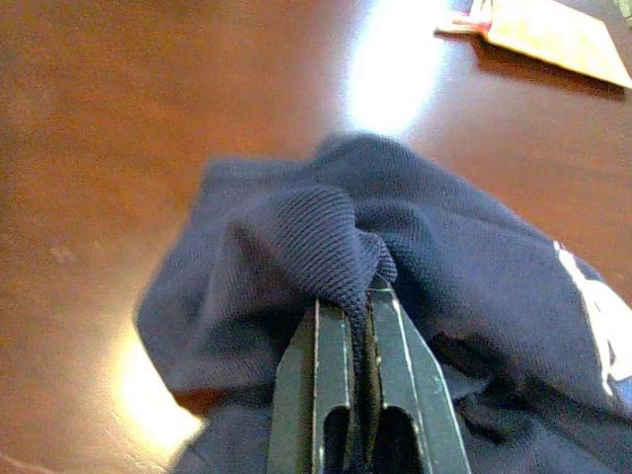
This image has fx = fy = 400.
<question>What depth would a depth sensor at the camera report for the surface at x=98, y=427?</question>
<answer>Its depth is about 0.126 meters.</answer>
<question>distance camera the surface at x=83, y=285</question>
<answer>Estimated at 0.148 meters.</answer>
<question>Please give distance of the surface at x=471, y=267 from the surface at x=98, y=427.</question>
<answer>Close to 0.123 meters.</answer>
